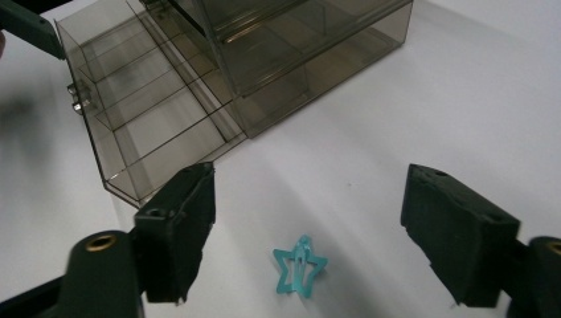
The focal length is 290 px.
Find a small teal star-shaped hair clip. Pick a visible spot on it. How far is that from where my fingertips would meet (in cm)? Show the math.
Where the fingertips would meet: at (302, 175), depth ≈ 11.2 cm
Small teal star-shaped hair clip: at (302, 257), depth ≈ 13.4 cm
Forward = object depth - fingertip depth = 13.4 - 11.2 = 2.2 cm
Right of the fingertips ≈ 0.2 cm
Down from the fingertips ≈ 4.0 cm
Total distance = √(forward² + right² + down²) = √(2.2² + 0.2² + 4.0²) = 4.6 cm
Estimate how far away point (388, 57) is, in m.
0.202
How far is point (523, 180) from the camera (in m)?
0.135
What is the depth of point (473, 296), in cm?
6.6
